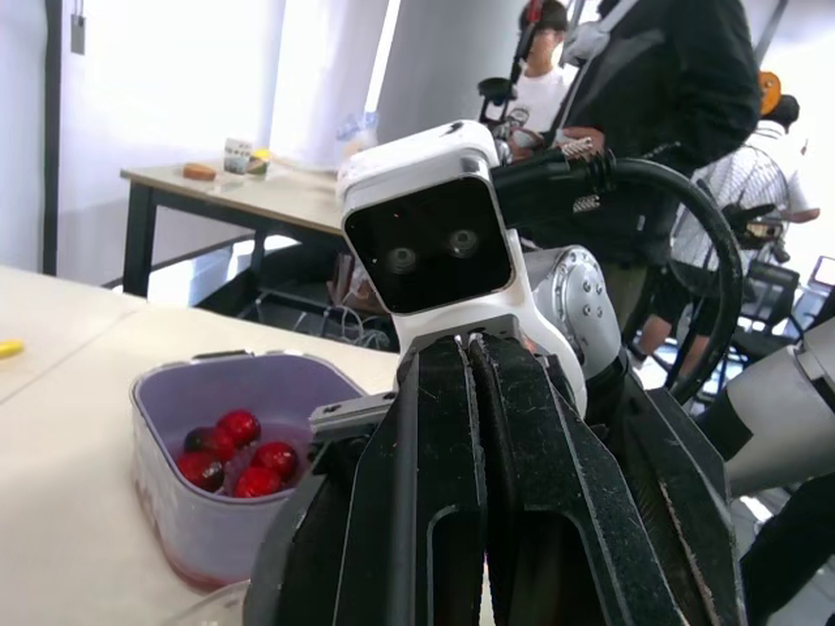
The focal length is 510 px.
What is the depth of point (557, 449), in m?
0.063
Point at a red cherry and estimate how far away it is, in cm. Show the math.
Pixel: (258, 481)
Endpoints: (238, 482), (281, 482)
Apparent size = 281 - 238 = 43 px
Real size ~ 2.8 cm
Distance from the camera = focal length * real size / apparent size = 510 * 2.8 / 43 = 33.2 cm
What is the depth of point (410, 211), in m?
0.133
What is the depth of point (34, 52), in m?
0.943
